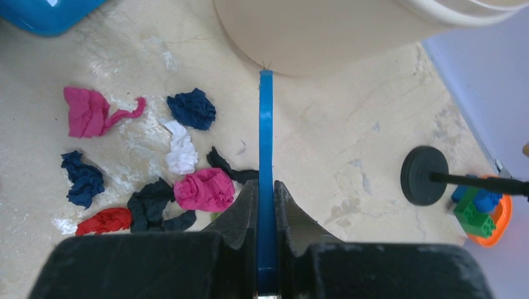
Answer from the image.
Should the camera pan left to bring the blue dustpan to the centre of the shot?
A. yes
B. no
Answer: A
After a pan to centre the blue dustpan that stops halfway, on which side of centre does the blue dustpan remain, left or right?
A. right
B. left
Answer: B
